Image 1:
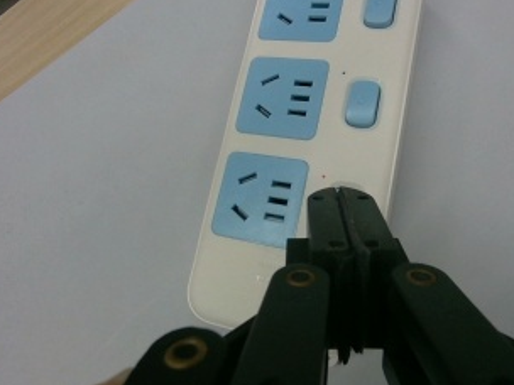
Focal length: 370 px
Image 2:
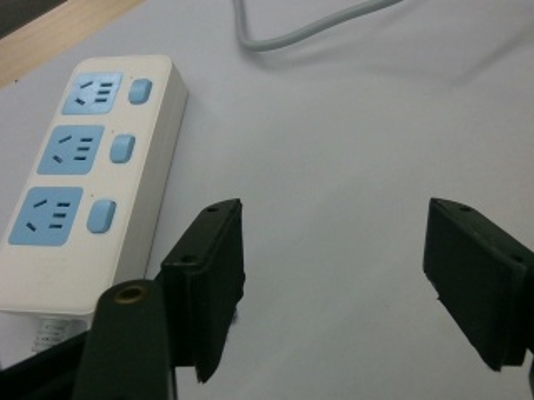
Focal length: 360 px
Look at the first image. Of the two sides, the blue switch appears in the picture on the right.
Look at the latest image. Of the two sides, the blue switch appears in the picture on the left.
